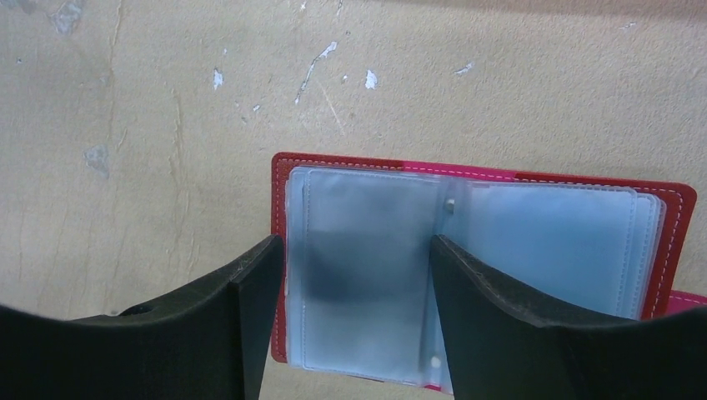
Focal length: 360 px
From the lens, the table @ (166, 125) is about 17.5 cm away.
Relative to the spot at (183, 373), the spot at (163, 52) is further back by 10.1 cm.
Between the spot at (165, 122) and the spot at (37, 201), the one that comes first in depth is the spot at (165, 122).
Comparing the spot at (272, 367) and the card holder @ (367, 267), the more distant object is the spot at (272, 367).
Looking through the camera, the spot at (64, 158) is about 19.5 cm away.
